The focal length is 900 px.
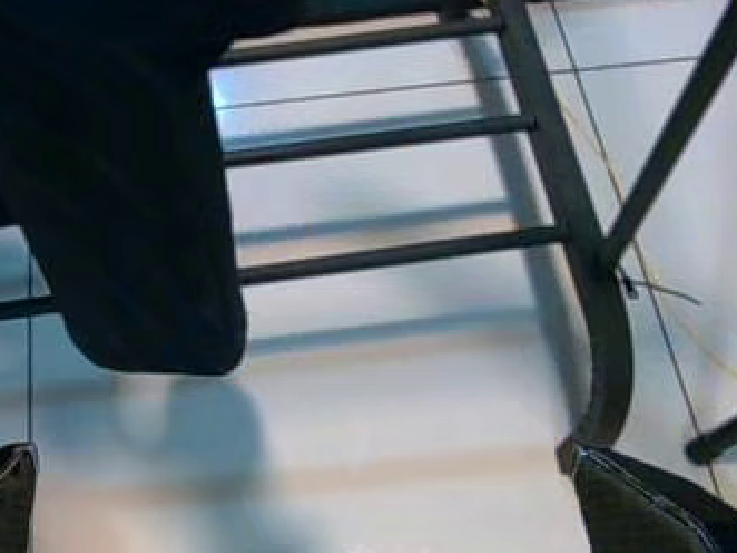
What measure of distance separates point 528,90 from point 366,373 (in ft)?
1.046

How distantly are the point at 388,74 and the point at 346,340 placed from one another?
1.031 ft

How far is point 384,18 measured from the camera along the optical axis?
100.8 centimetres

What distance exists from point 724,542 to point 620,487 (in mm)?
17

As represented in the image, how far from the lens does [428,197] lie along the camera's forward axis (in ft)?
2.831

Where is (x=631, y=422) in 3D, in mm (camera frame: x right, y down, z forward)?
(218, 124, 790)

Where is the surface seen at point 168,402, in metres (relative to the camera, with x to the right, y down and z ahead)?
(-0.167, 0.105, 0.735)

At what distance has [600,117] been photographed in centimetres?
95.2

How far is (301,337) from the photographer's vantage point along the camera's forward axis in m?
0.770

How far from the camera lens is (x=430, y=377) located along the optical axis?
773mm

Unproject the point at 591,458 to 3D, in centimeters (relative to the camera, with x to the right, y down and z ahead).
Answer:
(2.7, 2.2, 11.3)

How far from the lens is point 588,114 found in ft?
3.122

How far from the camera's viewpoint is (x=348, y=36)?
0.939 metres

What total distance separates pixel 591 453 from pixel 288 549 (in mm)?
617

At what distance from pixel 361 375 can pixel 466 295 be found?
0.116 meters

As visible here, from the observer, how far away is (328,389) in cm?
75.5

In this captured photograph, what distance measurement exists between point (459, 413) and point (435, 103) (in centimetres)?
33.2

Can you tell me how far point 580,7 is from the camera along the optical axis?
1.023m
